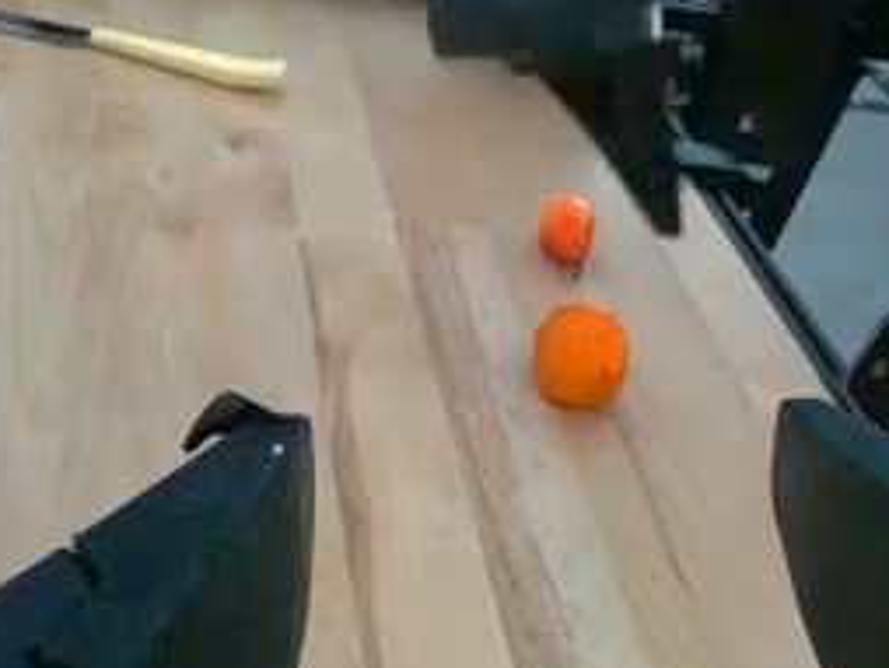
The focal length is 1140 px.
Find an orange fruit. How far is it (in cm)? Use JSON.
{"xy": [579, 334], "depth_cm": 45.5}
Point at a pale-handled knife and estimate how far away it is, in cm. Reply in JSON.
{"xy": [236, 71], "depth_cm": 61.4}
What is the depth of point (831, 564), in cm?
9.3
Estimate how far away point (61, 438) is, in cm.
38.7
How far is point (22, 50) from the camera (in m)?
0.60
